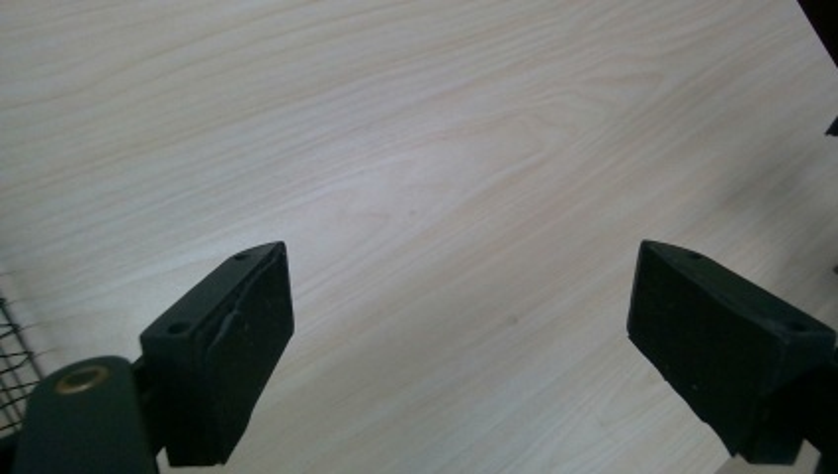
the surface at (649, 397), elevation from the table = 0.0 centimeters
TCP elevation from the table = 12.2 centimeters
